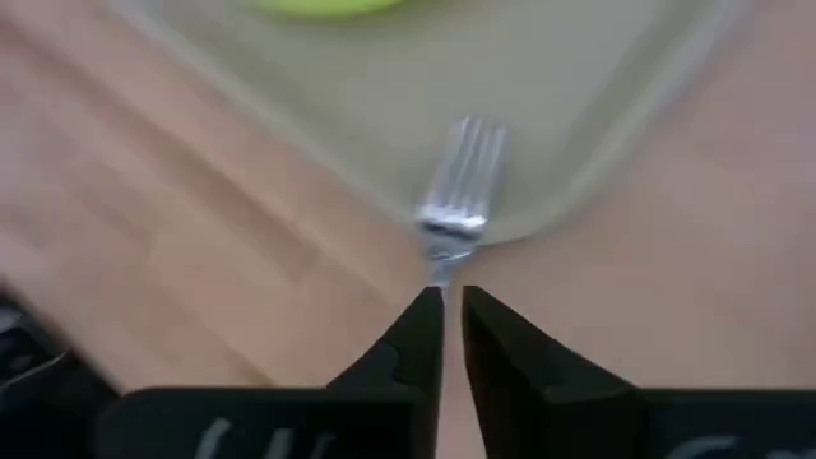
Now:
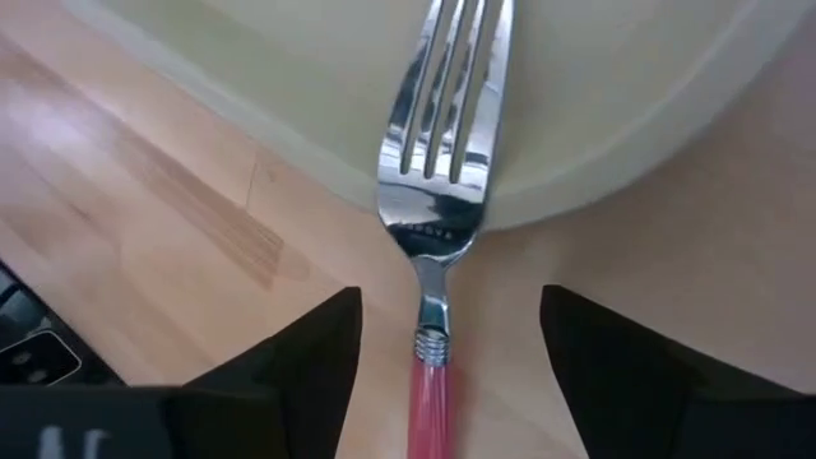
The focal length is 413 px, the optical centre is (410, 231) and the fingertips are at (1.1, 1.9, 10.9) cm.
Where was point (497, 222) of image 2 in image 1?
[489, 239]
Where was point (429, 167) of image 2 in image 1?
[457, 206]
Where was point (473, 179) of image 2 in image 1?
[481, 215]
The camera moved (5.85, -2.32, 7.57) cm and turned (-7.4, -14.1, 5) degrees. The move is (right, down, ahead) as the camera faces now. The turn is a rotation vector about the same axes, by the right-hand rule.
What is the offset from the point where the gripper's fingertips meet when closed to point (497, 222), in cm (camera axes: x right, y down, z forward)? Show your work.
Match in image 1: (489, 239)
Lens distortion: small
Corrected for the turn = (489, 239) rotated by (7.4, 14.1, -5) degrees = (601, 171)
Disparity in x = 601 − 497 = 104 px
Pixels from centre = 601 − 410 = 191 px
Depth = (focal length × move right − pixels from centre × move ahead) / disparity = (413 × 5.85 − 191 × 7.57) / 104 = (2416.05 − 1445.87) / 104 = 970.18 / 104 = 9.3 cm
Right of the camera = (x − centre x) × depth / focal length = (497 − 410) × 9.3 / 413 = 2.0 cm
Down from the camera = (y − centre y) × depth / focal length = (222 − 231) × 9.3 / 413 = -0.2 cm
From the fingertips = (right, down, depth) − fingertips = (2.0, -0.2, 9.3) − (1.1, 1.9, 10.9) = (0.9, -2.1, -1.6) cm
Between the fingers? no
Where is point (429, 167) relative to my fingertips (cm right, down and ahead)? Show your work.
Match in image 1: (457, 206)
Lens distortion: small
Corrected for the turn = (457, 206) rotated by (7.4, 14.1, -5) degrees = (562, 139)
Disparity in x = 562 − 429 = 133 px
Pixels from centre = 562 − 410 = 152 px
Depth = (focal length × move right − pixels from centre × move ahead) / disparity = (413 × 5.85 − 152 × 7.57) / 133 = (2416.05 − 1150.64) / 133 = 1265.41 / 133 = 9.5 cm
Right of the camera = (x − centre x) × depth / focal length = (429 − 410) × 9.5 / 413 = 0.4 cm
Down from the camera = (y − centre y) × depth / focal length = (167 − 231) × 9.5 / 413 = -1.5 cm
From the fingertips = (right, down, depth) − fingertips = (0.4, -1.5, 9.5) − (1.1, 1.9, 10.9) = (-0.7, -3.4, -1.4) cm
Between the fingers? no
